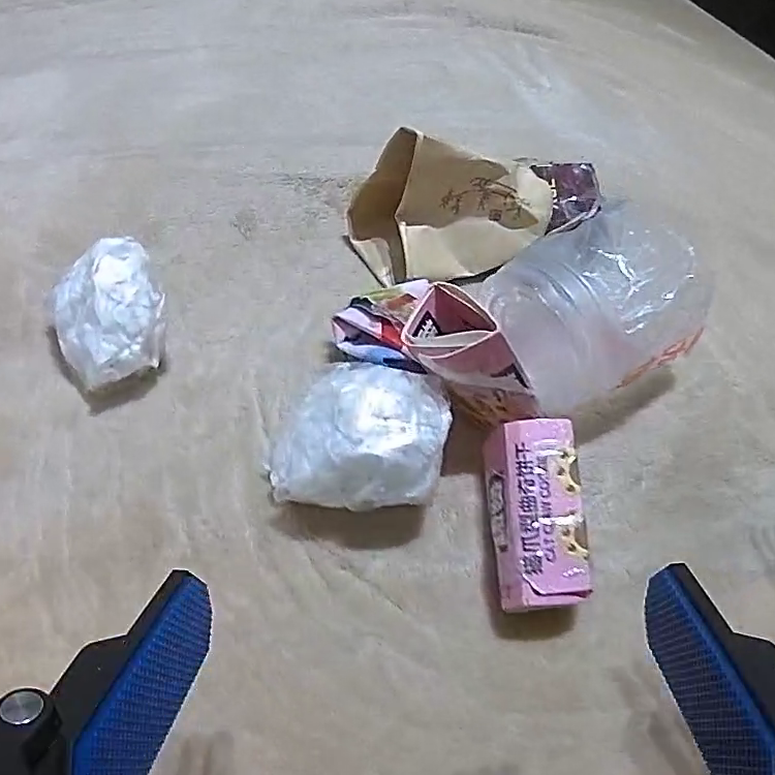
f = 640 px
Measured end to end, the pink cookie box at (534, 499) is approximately 65 mm.
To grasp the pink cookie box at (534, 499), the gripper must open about 32 mm.
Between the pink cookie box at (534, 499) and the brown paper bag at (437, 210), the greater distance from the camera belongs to the brown paper bag.
